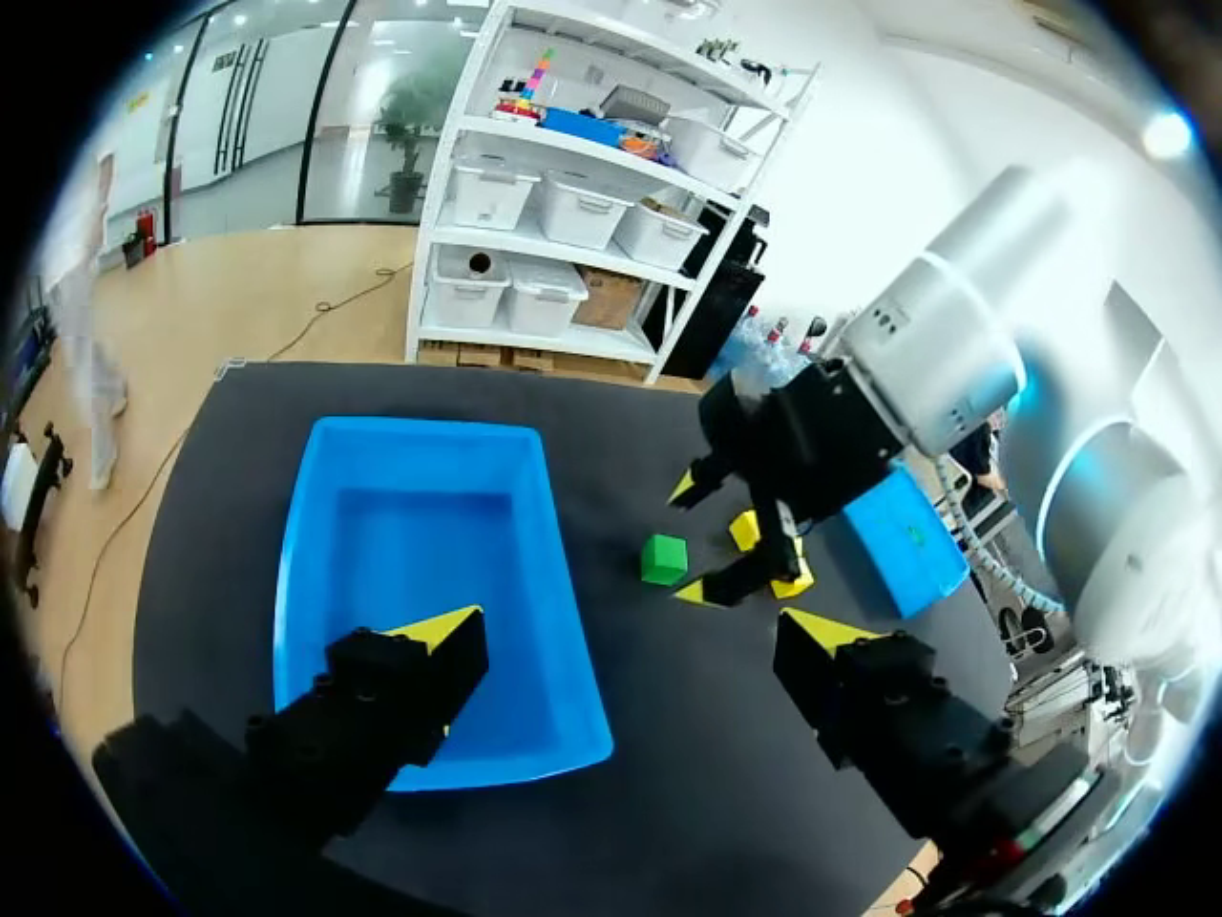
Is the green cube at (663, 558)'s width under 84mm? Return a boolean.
True

